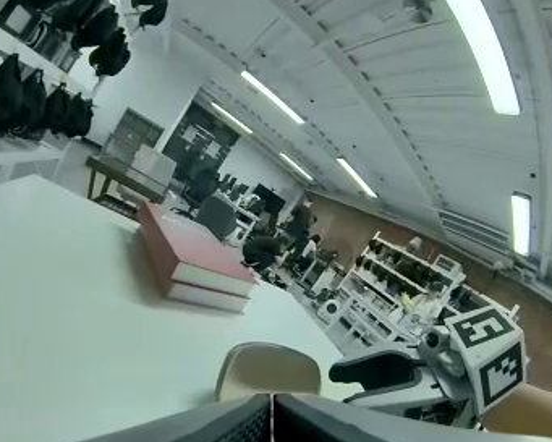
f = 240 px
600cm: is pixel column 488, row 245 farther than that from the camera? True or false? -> false
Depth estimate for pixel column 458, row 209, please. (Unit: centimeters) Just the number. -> 367.8
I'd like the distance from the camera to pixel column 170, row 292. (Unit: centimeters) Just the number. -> 33.2
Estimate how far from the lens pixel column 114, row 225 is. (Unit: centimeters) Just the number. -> 45.6
